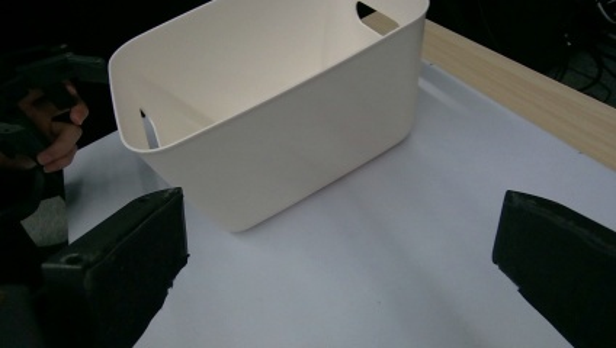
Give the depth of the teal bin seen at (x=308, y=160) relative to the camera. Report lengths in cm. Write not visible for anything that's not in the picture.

not visible

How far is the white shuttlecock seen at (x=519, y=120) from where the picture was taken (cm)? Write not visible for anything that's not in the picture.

not visible

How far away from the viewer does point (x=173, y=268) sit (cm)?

8.2

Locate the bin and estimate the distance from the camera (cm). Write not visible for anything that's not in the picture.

(x=276, y=109), 22.4 cm

